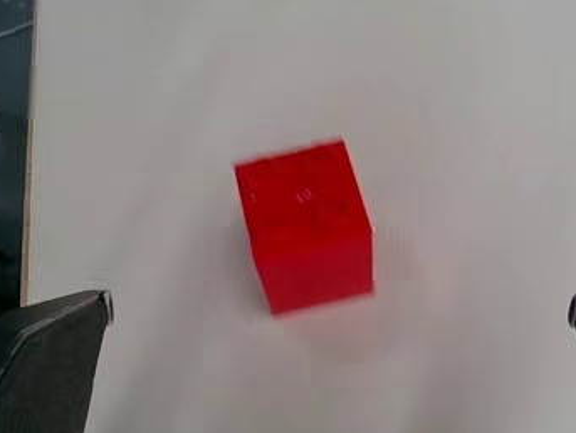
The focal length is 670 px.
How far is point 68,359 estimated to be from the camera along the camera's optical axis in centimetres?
8.2

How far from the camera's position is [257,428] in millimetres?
177

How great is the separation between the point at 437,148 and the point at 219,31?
0.329ft

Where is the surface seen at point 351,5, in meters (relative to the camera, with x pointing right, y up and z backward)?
(0.025, 0.082, -0.261)

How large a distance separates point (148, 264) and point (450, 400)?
0.327 ft

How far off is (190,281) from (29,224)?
0.201 feet

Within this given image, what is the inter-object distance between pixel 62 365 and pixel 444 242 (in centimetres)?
14.2

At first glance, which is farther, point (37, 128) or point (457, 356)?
point (37, 128)

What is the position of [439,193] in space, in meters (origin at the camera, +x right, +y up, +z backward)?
(0.048, 0.007, -0.210)

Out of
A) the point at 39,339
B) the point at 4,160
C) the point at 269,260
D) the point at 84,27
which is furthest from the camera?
the point at 4,160

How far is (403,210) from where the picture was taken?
208 millimetres

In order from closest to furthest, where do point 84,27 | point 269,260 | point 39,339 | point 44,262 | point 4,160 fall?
point 39,339
point 269,260
point 44,262
point 84,27
point 4,160

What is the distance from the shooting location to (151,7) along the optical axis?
0.903 ft

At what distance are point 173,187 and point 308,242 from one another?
75mm

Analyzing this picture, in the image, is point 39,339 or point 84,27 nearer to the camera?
point 39,339

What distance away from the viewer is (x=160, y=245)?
0.212 m

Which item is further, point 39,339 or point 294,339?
point 294,339

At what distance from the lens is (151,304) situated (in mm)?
201

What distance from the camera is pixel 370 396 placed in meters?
0.178

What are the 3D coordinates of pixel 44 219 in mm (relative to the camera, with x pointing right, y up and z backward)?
(-81, -1, -222)

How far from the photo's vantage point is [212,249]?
0.687 ft

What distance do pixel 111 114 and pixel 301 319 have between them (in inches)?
4.30

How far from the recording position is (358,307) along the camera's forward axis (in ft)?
0.633
